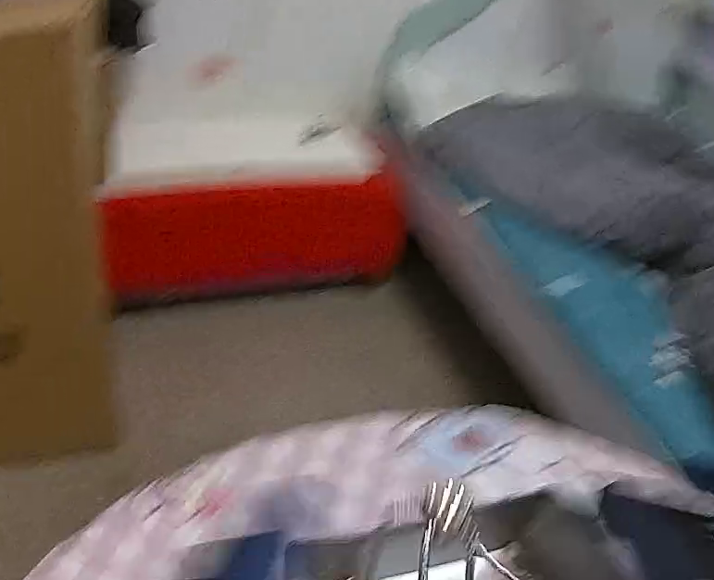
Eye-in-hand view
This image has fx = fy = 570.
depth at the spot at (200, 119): 146cm.
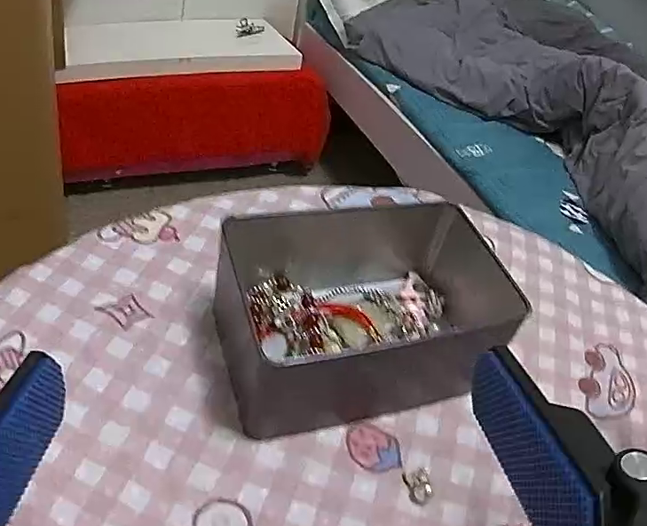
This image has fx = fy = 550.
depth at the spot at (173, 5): 145cm.
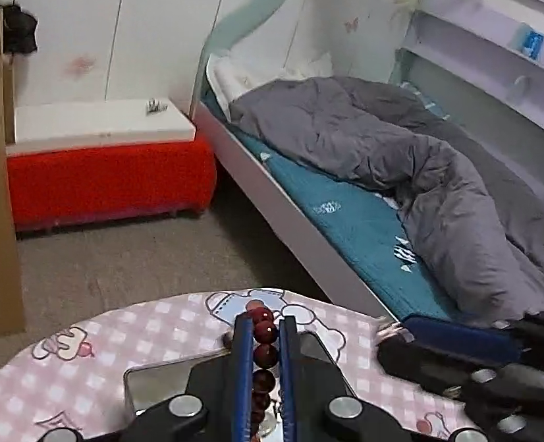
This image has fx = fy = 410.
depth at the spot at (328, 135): 132cm.
